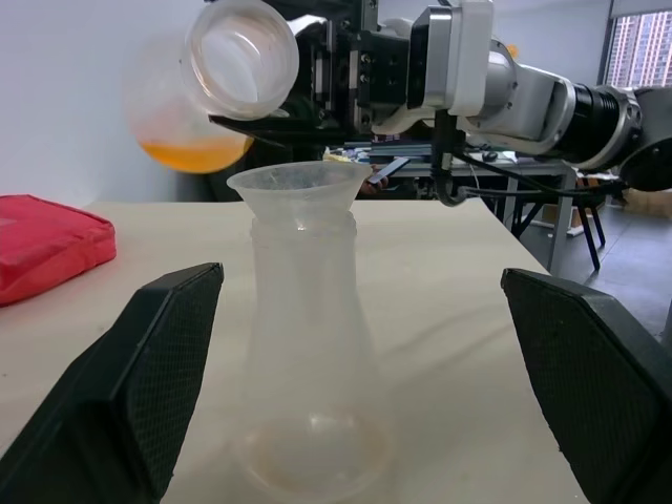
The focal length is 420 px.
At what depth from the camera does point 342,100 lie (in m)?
0.22

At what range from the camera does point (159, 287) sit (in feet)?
0.26

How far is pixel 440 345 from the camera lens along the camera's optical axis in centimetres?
31.8

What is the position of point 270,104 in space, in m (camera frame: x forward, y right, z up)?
(0.202, -0.031, 0.073)

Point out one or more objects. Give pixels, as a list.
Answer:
- bottle [310,368]
- orange liquid [194,155]
- funnel [297,193]

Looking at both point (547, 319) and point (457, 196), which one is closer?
point (547, 319)

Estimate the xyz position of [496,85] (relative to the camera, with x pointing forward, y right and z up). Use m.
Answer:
(0.259, 0.102, 0.106)

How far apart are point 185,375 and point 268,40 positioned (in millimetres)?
173

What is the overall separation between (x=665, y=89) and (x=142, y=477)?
1.292 ft

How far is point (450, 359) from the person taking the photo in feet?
0.98

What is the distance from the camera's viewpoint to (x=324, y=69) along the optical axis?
0.705ft

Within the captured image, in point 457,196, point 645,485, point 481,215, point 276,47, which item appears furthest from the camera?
point 481,215

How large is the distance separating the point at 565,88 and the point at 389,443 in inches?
10.08

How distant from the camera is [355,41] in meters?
0.21

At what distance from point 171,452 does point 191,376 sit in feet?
0.04

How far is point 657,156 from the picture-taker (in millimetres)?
293

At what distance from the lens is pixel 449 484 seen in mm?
197

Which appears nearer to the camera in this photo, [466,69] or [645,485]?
[645,485]
